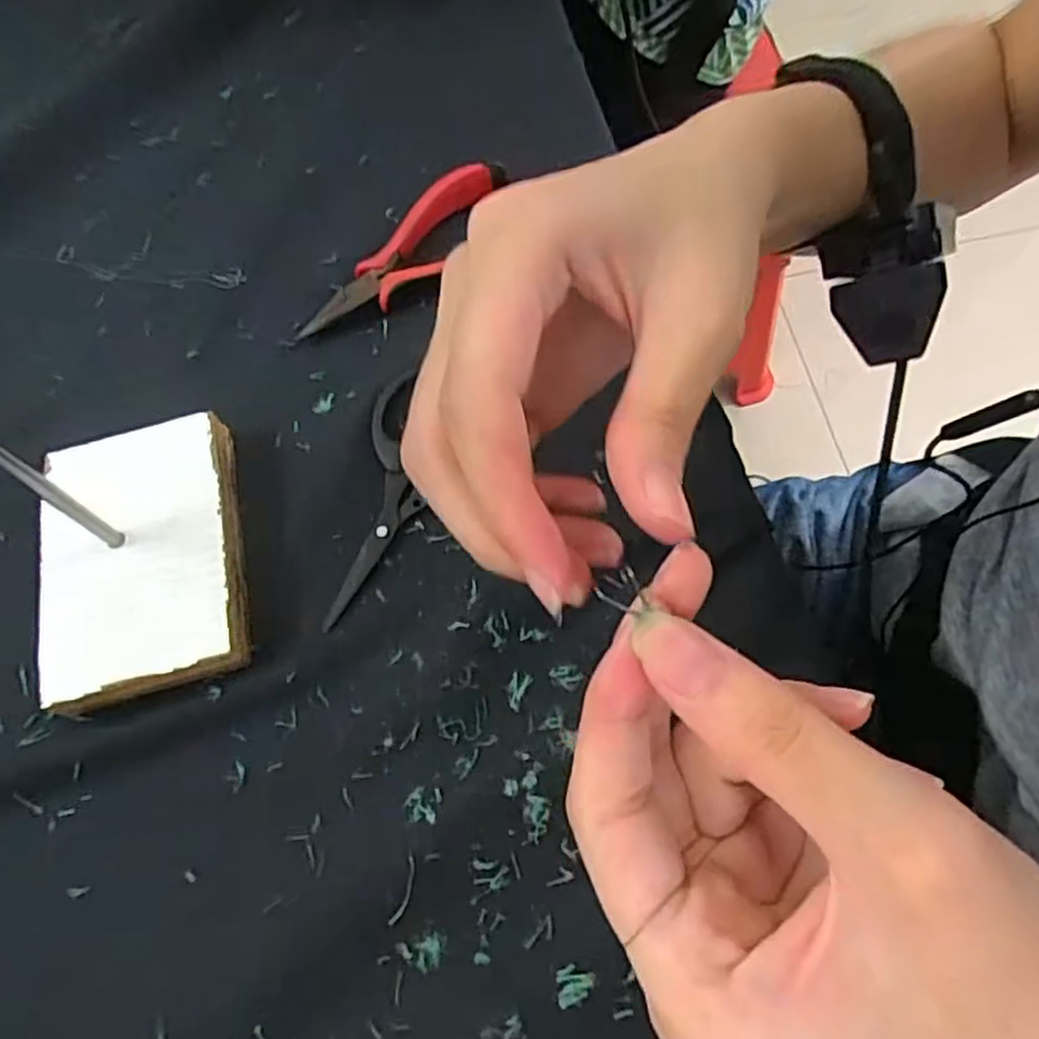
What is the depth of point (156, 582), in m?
0.270
